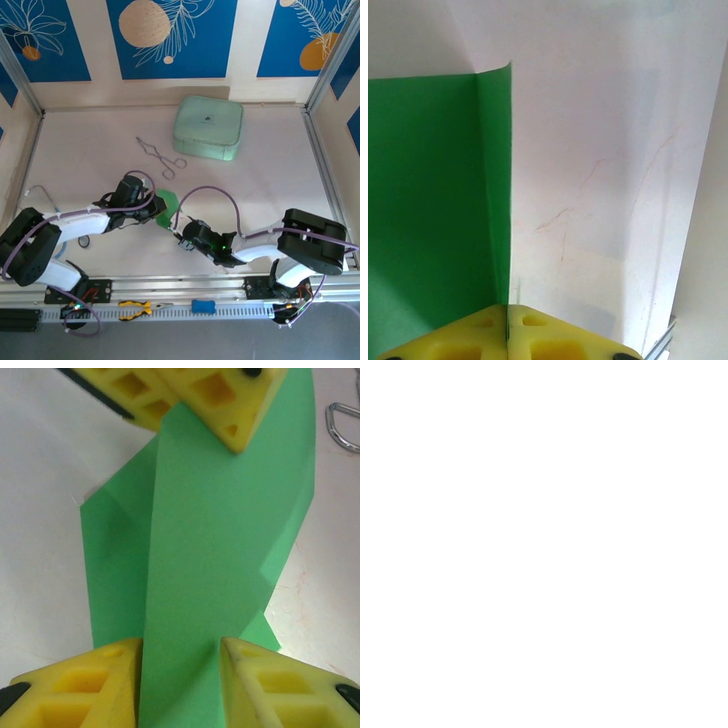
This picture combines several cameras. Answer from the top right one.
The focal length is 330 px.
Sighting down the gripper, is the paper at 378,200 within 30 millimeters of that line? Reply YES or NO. NO
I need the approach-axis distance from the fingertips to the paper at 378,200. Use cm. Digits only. 3.3
